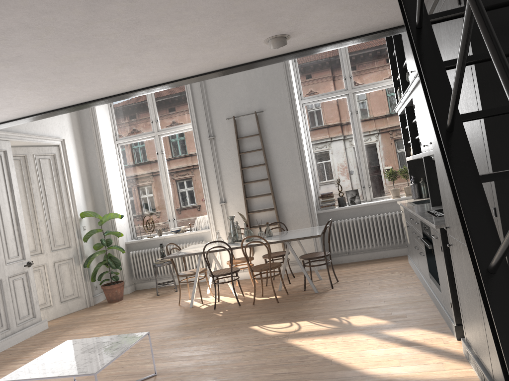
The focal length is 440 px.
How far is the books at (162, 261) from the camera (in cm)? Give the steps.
Endpoints: (155, 261), (170, 261)
Physical span: about 25.9 cm
Apparent span = 170 - 155 = 15 px
Distance = focal length * physical span / apparent span = 440 * 25.9 / 15 = 759.7 cm
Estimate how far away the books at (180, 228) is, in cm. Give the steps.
Endpoints: (171, 229), (186, 226)
Physical span: about 29.6 cm
Apparent span = sqrt((186 - 171)^2 + (229 - 226)^2) = 15 px
Distance = focal length * physical span / apparent span = 440 * 29.6 / 15 = 868.3 cm
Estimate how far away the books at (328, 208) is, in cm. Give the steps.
Endpoints: (320, 209), (335, 207)
Physical span: about 26.2 cm
Apparent span = sqrt((335 - 320)^2 + (209 - 207)^2) = 15 px
Distance = focal length * physical span / apparent span = 440 * 26.2 / 15 = 768.5 cm
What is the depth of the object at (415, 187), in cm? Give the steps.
Endpoints: (413, 176), (416, 199)
Physical span: about 35.1 cm
Apparent span = sqrt((416 - 413)^2 + (199 - 176)^2) = 23 px
Distance = focal length * physical span / apparent span = 440 * 35.1 / 23 = 671.5 cm
